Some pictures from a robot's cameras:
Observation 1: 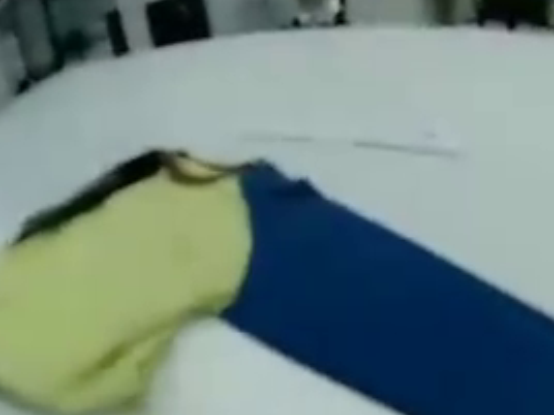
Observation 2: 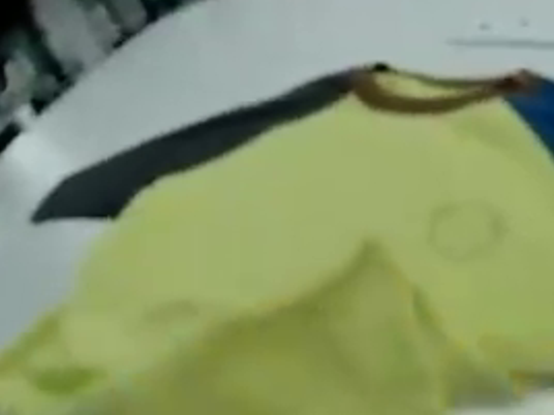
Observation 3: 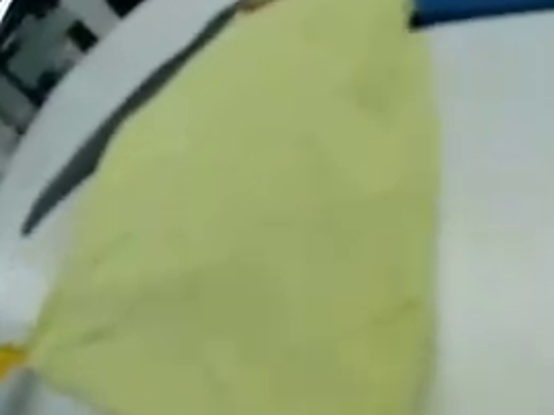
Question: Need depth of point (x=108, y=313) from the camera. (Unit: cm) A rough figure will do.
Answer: ~27 cm.

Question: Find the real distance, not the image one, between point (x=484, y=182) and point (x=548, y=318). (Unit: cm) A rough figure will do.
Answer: ~6 cm.

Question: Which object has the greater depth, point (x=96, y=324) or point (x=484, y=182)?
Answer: Point (x=96, y=324).

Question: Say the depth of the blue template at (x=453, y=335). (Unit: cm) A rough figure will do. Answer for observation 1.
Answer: ~24 cm.

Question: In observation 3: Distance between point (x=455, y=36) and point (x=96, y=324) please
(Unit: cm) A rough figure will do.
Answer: ~29 cm.

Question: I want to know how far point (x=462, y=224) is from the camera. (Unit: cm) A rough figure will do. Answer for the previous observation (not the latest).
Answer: ~18 cm.

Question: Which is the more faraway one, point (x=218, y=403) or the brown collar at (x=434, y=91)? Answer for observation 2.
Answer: The brown collar at (x=434, y=91).

